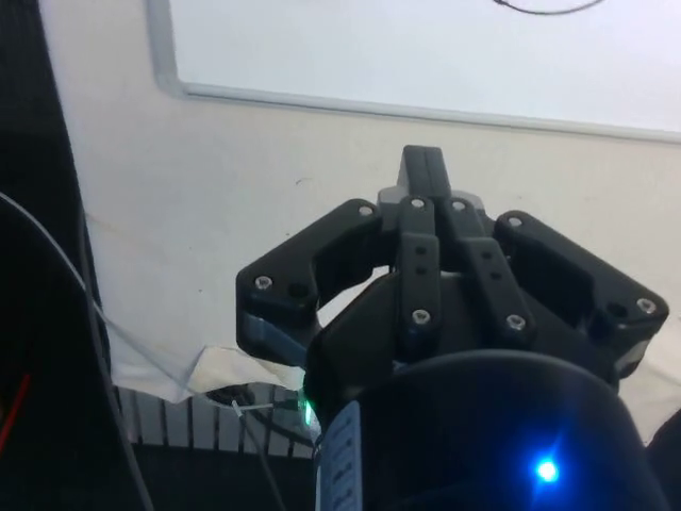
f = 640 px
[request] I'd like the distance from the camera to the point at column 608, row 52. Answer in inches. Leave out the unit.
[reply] 21.7
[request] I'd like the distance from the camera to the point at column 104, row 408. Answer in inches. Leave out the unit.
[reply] 40.2
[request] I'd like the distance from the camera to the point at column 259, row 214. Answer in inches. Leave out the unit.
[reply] 27.5
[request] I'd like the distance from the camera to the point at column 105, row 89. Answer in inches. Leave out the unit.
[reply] 23.4
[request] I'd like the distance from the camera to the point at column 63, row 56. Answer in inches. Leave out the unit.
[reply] 22.6
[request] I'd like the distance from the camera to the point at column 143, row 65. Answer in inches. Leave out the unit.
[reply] 22.7
